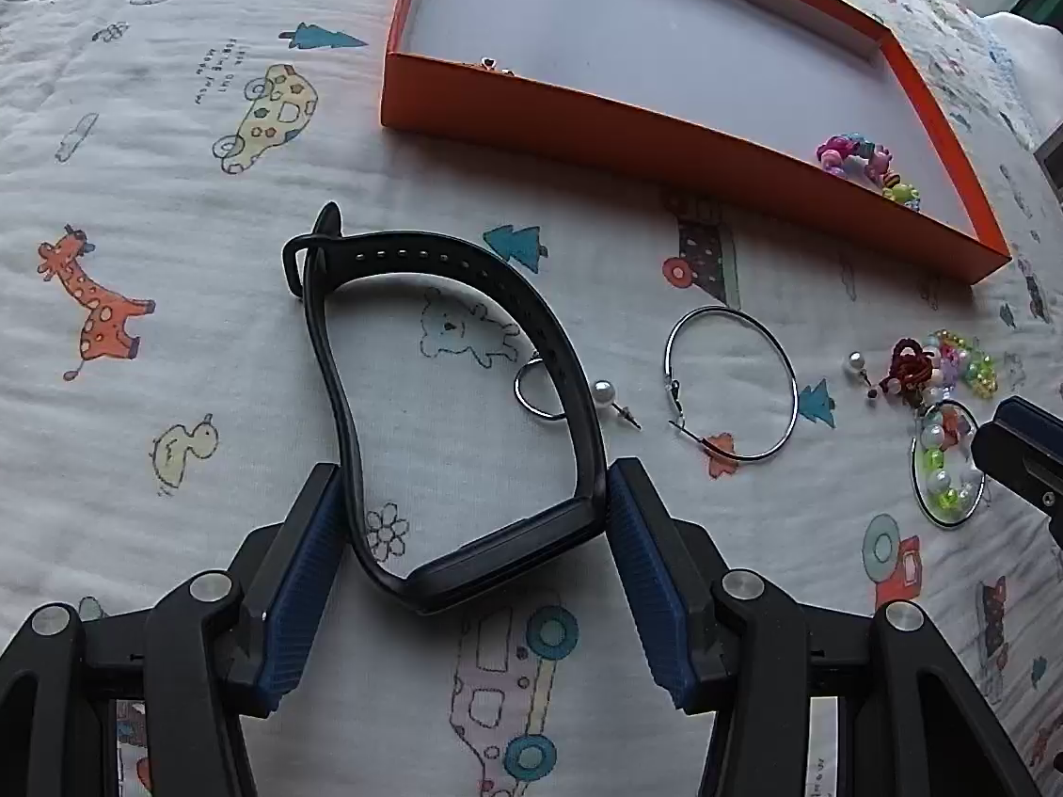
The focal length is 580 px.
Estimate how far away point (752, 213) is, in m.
0.196
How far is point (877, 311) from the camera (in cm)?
19.1
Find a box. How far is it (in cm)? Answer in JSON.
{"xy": [645, 47], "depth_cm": 23.0}
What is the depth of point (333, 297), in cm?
14.8
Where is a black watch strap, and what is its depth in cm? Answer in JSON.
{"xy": [337, 260], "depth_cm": 14.5}
